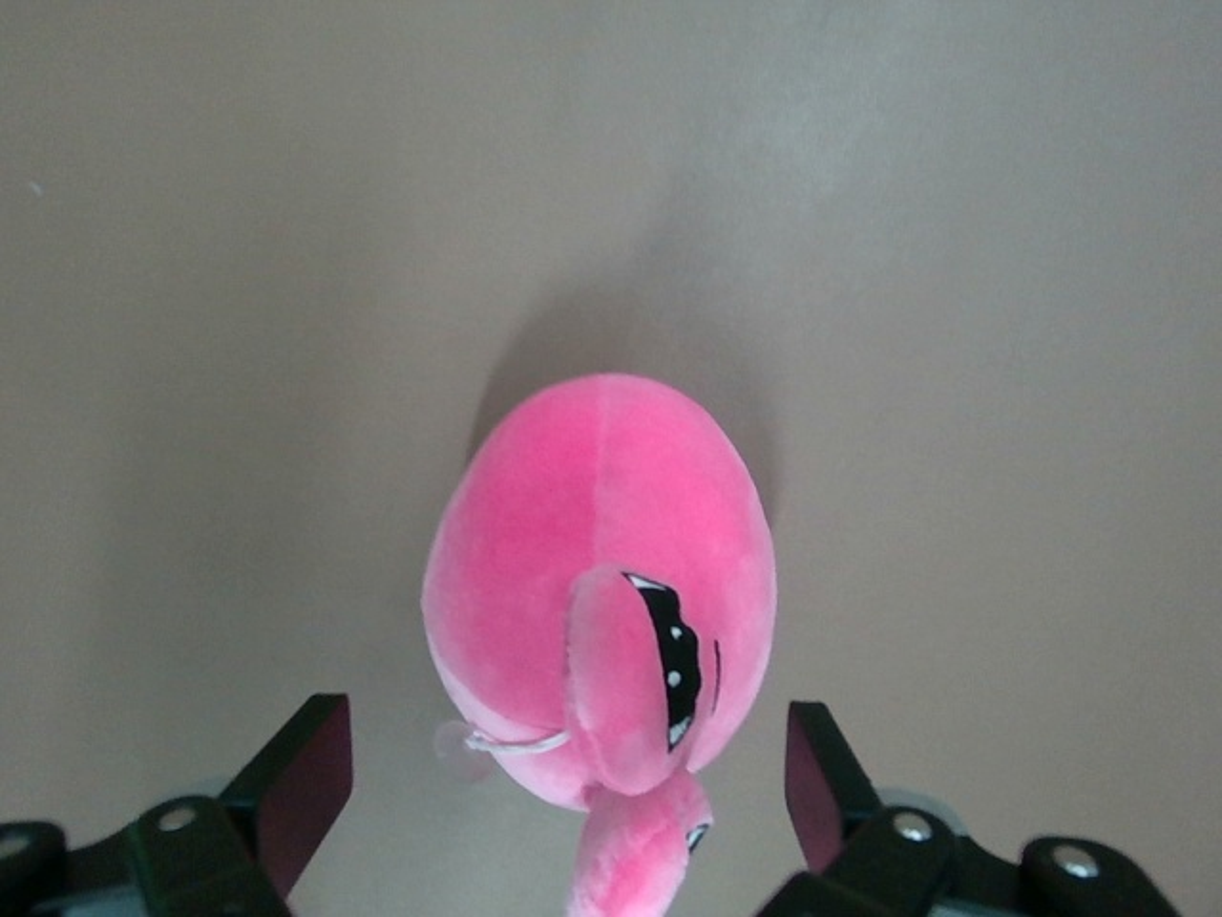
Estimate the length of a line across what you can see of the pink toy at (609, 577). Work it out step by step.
True span: about 15.5 cm
Edge pixels: (533, 792), (675, 393)
Span in pixels = sqrt((675 - 533)^2 + (792 - 393)^2) = 424 px
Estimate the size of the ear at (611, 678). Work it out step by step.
True span: about 6.2 cm
Edge pixels: (589, 573), (636, 794)
Span in pixels = sqrt((636 - 589)^2 + (794 - 573)^2) = 226 px
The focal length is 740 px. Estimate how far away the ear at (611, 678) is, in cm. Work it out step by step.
Depth = focal length * true span / span in pixels = 740 * 6.2 / 226 = 20.3 cm
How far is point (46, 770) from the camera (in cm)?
42.2
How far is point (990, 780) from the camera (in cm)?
38.8
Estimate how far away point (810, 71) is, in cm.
31.5
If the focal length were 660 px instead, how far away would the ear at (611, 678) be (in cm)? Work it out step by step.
Depth = focal length * true span / span in pixels = 660 * 6.2 / 226 = 18.1 cm
